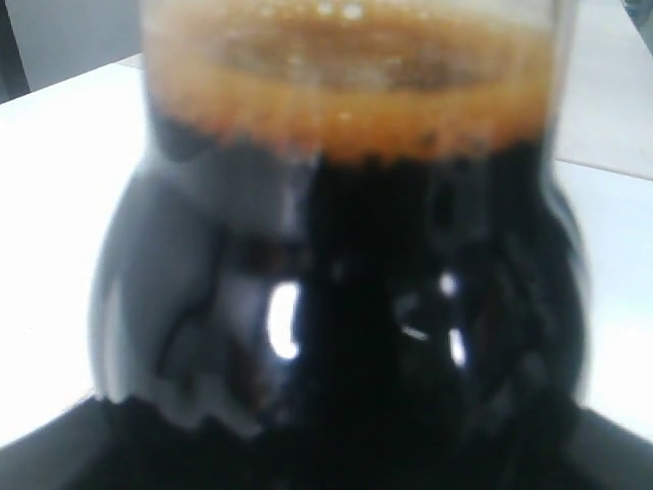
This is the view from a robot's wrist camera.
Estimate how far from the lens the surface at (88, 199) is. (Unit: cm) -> 38.9cm.
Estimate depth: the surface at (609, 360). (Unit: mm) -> 283mm.
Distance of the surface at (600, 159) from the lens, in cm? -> 48.8cm.
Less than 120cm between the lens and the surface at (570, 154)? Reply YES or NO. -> YES.
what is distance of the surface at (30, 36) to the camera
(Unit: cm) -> 89.9cm.
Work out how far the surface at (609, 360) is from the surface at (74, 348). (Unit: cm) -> 29.4cm.
